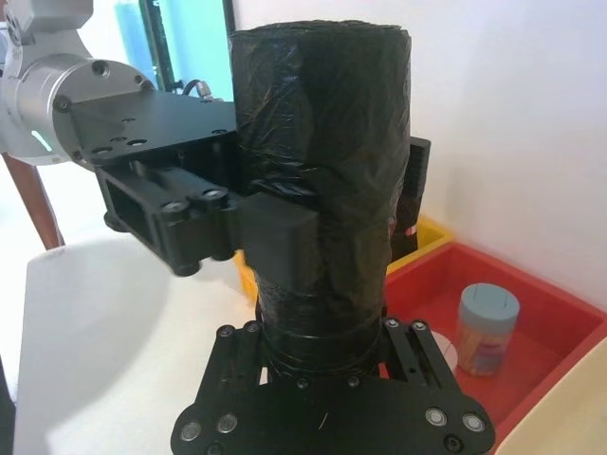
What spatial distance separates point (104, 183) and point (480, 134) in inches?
15.89

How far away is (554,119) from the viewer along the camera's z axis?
0.344 m

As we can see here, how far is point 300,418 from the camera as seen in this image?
0.333 ft

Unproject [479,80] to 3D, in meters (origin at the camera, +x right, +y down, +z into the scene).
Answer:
(0.185, -0.156, 0.393)

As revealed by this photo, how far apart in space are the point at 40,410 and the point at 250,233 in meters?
0.419

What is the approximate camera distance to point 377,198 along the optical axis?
0.101 metres

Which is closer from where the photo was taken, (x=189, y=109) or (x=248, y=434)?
(x=248, y=434)

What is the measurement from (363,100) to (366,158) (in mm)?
14

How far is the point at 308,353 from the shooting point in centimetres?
12.6

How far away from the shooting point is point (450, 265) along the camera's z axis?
17.92 inches

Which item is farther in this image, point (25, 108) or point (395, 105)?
point (25, 108)

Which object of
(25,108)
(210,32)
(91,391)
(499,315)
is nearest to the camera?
(25,108)

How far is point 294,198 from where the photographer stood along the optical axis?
0.322 ft

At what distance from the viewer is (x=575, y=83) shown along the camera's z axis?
32.1cm

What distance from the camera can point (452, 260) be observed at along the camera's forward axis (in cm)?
45.1

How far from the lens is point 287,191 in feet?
0.322

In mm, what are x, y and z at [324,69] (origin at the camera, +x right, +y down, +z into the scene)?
(4, -34, 81)

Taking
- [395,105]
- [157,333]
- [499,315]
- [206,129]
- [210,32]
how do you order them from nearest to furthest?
1. [395,105]
2. [206,129]
3. [499,315]
4. [157,333]
5. [210,32]

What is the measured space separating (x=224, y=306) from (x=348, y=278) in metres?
0.395

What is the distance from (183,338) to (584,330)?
419 millimetres

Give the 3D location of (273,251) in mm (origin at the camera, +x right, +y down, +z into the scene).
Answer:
(-8, 6, 97)

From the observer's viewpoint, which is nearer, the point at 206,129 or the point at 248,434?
the point at 248,434

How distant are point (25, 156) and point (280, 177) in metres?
0.248
